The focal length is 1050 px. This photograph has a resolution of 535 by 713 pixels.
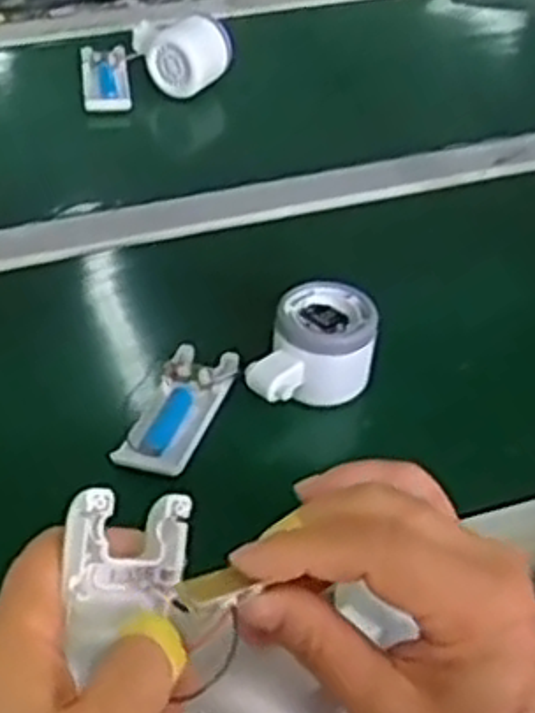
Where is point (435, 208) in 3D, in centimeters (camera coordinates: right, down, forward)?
(13.0, -11.5, 84.4)

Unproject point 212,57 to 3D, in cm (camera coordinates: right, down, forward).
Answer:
(-4.8, -25.0, 89.3)

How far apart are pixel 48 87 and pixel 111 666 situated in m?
0.716

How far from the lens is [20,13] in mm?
1024

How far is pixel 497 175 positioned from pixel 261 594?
0.578m

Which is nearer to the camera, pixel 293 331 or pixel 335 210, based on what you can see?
pixel 293 331

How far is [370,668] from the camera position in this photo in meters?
0.318

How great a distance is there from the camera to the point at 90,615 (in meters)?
0.314

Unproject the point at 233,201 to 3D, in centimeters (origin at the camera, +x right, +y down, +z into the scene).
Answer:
(-2.6, -11.4, 78.6)

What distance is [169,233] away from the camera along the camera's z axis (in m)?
0.787

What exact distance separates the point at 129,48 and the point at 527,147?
35.4 centimetres

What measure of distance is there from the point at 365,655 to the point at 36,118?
0.675 metres

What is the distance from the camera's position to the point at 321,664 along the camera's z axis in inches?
12.62

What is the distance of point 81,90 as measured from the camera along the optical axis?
2.971ft

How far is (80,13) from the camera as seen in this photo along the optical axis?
1.029m

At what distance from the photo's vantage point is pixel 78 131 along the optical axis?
2.935 feet

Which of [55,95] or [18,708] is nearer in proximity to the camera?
[18,708]

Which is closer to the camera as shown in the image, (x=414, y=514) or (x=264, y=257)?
(x=414, y=514)

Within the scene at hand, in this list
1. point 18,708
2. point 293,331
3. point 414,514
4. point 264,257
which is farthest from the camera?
point 264,257

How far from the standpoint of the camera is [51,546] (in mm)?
311

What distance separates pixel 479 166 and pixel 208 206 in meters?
0.214

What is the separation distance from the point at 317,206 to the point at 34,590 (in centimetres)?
54.4

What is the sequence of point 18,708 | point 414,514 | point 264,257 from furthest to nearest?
point 264,257, point 414,514, point 18,708
